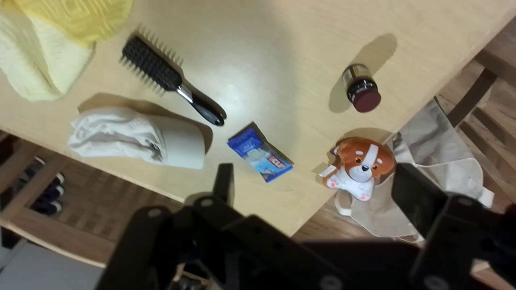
What's the grasp width for the dark bottle seen at [360, 86]? Reply in plain English.
45 millimeters, roughly.
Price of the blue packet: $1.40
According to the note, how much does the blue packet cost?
$1.40
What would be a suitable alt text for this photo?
A gripper hovers over a pale table holding a hairbrush, a rolled white cloth, a blue packet, a small bottle and a dog toy.
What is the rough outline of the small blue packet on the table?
Roughly rectangular
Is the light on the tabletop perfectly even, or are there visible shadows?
There are visible shadows
